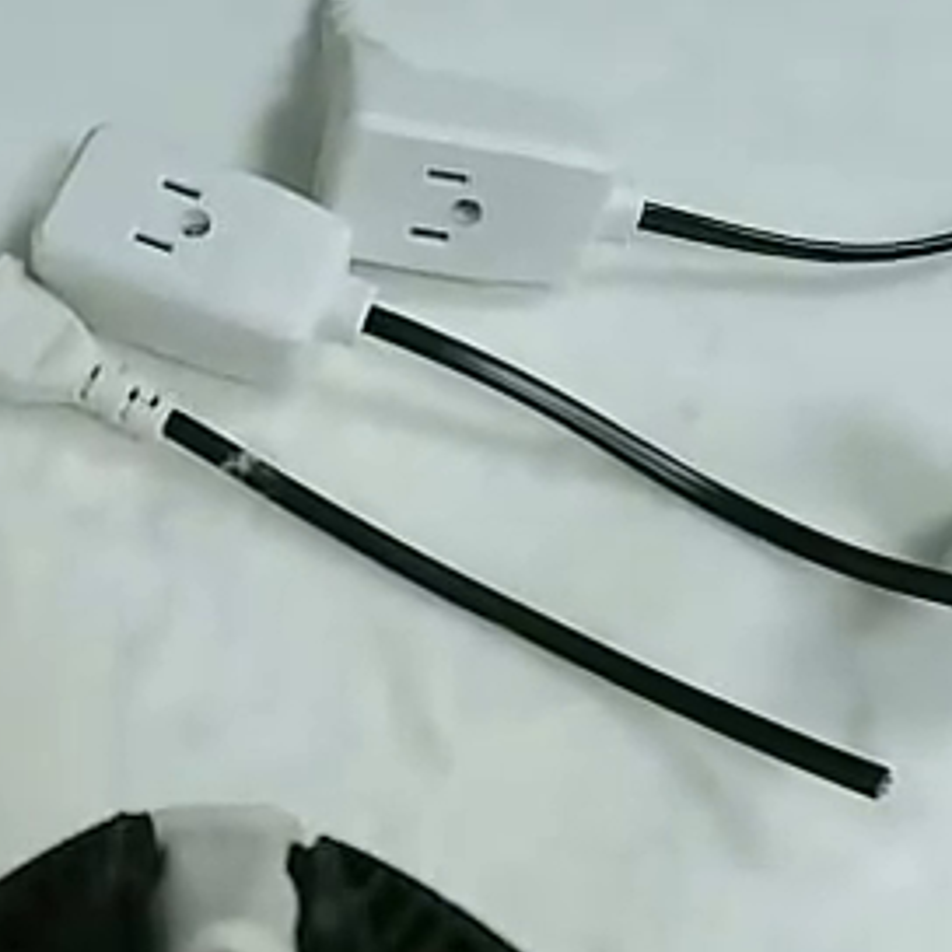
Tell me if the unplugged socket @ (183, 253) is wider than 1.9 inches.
No.
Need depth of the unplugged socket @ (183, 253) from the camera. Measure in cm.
Approx. 26.1 centimetres.
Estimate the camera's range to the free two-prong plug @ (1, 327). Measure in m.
Approx. 0.260 metres.
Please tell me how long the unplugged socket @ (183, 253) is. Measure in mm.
Approx. 54 millimetres.
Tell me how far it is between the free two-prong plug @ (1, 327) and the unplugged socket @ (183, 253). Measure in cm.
Approx. 3.2 centimetres.
